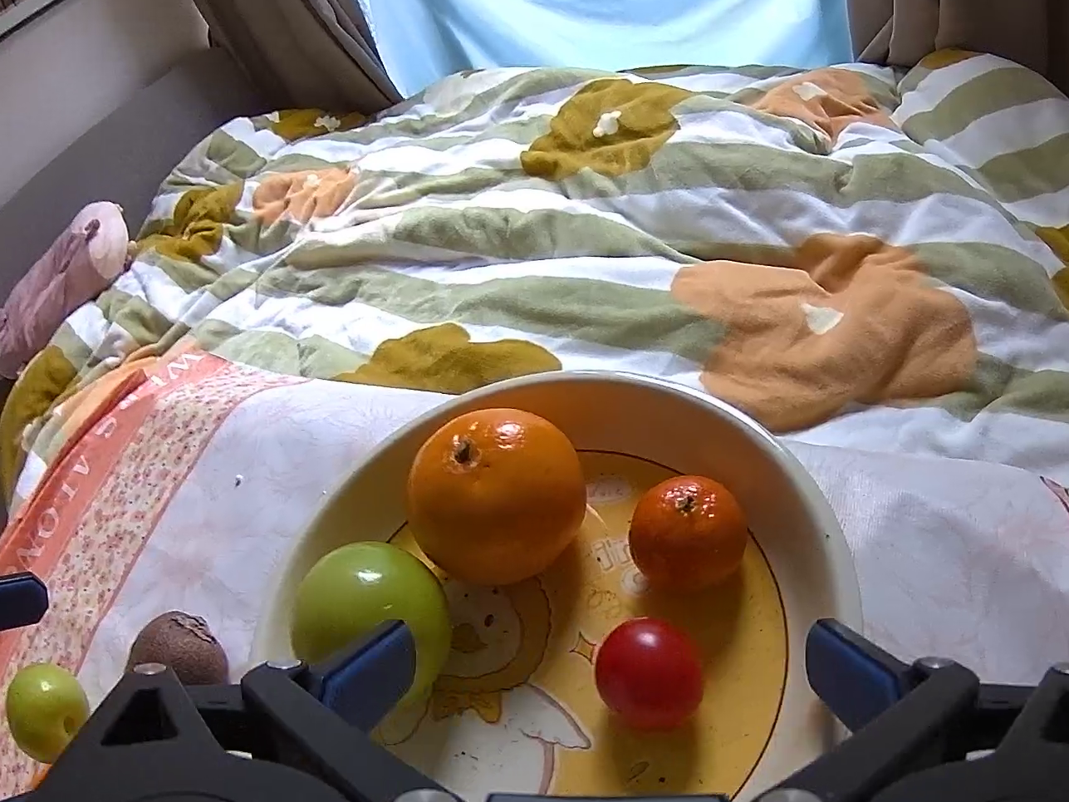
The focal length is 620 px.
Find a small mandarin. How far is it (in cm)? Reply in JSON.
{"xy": [686, 534], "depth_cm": 18.1}
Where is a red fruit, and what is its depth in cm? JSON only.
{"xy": [649, 673], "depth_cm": 15.5}
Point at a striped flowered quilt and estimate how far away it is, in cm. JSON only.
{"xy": [639, 243], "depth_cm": 63.0}
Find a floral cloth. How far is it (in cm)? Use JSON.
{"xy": [207, 501], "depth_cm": 29.3}
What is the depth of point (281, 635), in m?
0.20
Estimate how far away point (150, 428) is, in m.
0.36
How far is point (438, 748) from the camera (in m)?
0.18
